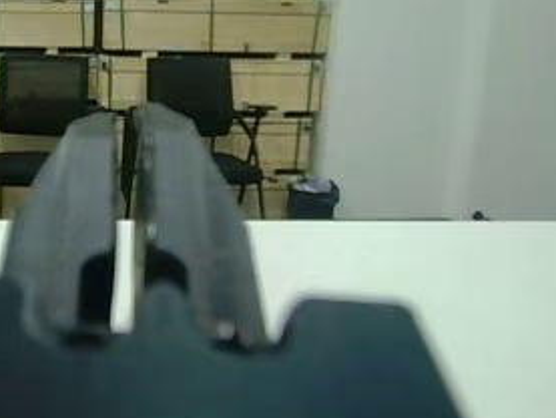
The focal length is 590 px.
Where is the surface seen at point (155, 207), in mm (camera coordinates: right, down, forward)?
(-17, 0, 81)

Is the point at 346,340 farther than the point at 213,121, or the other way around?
the point at 213,121

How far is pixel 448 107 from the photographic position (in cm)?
284.9

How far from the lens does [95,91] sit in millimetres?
2638

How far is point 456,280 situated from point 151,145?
535 mm

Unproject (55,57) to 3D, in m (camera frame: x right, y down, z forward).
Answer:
(-0.963, -0.673, 2.455)

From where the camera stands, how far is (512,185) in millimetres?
2920

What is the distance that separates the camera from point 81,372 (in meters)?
0.052

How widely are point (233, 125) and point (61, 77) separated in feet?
2.715

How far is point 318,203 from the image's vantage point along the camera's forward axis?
2.707 metres

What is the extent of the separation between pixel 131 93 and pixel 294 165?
0.872 m

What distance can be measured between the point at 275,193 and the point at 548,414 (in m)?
2.566

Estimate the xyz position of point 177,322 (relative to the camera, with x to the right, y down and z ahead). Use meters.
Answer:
(-0.011, 0.012, 0.065)

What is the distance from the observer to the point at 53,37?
8.761ft

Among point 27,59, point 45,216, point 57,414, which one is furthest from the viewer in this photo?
point 27,59

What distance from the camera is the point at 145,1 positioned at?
2.718 metres

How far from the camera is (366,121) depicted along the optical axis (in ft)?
9.249

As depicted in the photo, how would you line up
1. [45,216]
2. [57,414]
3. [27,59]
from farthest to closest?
[27,59] → [45,216] → [57,414]

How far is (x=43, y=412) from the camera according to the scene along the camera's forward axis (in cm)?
4.8

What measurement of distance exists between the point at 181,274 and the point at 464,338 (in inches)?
17.61

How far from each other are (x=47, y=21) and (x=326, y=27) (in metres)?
1.305
